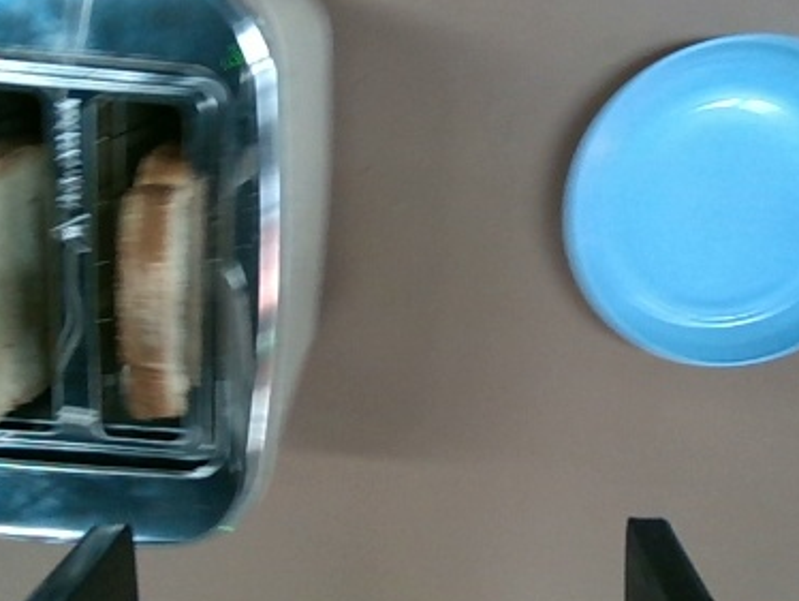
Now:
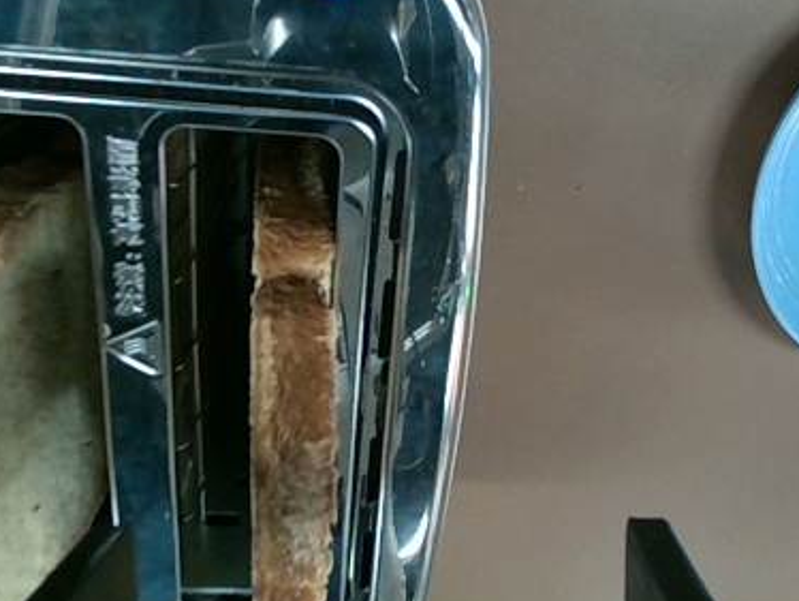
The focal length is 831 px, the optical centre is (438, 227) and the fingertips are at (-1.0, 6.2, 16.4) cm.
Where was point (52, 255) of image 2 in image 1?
[30, 184]
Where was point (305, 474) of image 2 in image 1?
[151, 282]
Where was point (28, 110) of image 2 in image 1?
[19, 87]
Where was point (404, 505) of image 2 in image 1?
[248, 389]
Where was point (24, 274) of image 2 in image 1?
[11, 190]
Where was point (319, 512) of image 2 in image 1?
[161, 312]
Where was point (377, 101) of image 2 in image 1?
[210, 82]
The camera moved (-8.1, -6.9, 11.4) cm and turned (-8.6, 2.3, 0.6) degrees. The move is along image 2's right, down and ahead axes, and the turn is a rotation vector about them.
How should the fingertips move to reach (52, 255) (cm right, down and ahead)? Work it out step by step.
Same point in image 1: (30, 184)
Lens distortion: small
Without the rotation = (30, 184) rotated by (8.6, -2.3, -0.6) degrees = (-22, 59)
Parallax in y = 59 - 255 = -196 px
Pixels from centre = 59 - 227 = -168 px
Depth = (focal length * move down - pixels from centre * move ahead) / parallax = (831 * (-6.9) - (-168) * 11.4) / (-196) = (-5733.9 - (-1915.2)) / (-196) = -3818.7 / (-196) = 19.5 cm
Right of the camera = (x - centre x) * depth / focal length = (52 - 438) * 19.5 / 831 = -9.1 cm
Down from the camera = (y - centre y) * depth / focal length = (255 - 227) * 19.5 / 831 = 0.7 cm
From the fingertips = (right, down, depth) - fingertips = (-9.1, 0.7, 19.5) - (-1.0, 6.2, 16.4) = (-8.1, -5.5, 3.1) cm
Between the fingers? no
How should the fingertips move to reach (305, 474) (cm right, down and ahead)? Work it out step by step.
Same point in image 1: (151, 282)
Lens distortion: small
Without the rotation = (151, 282) rotated by (8.6, -2.3, -0.6) degrees = (113, 160)
Parallax in y = 160 - 474 = -314 px
Pixels from centre = 160 - 227 = -67 px
Depth = (focal length * move down - pixels from centre * move ahead) / parallax = (831 * (-6.9) - (-67) * 11.4) / (-314) = (-5733.9 - (-763.8)) / (-314) = -4970.1 / (-314) = 15.8 cm
Right of the camera = (x - centre x) * depth / focal length = (305 - 438) * 15.8 / 831 = -2.5 cm
Down from the camera = (y - centre y) * depth / focal length = (474 - 227) * 15.8 / 831 = 4.7 cm
From the fingertips = (right, down, depth) - fingertips = (-2.5, 4.7, 15.8) - (-1.0, 6.2, 16.4) = (-1.5, -1.5, -0.6) cm
Between the fingers? maybe
